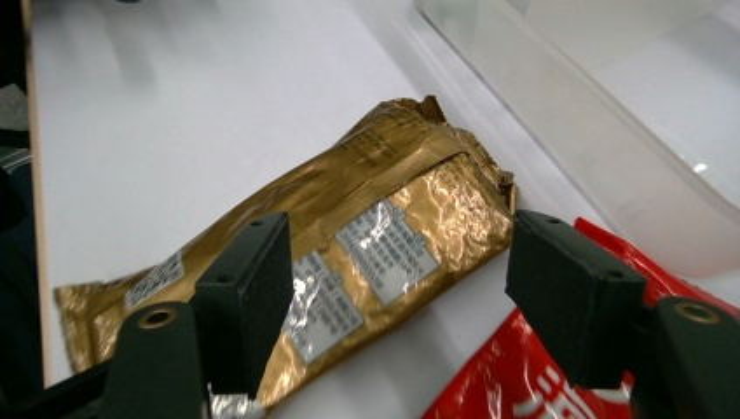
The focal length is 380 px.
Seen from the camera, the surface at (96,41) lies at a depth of 259 mm.
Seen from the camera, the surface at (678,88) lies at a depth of 179 mm.
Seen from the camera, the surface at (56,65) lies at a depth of 252 mm.
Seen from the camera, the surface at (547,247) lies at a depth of 79 mm.
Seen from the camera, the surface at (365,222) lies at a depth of 136 mm.
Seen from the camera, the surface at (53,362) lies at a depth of 157 mm.
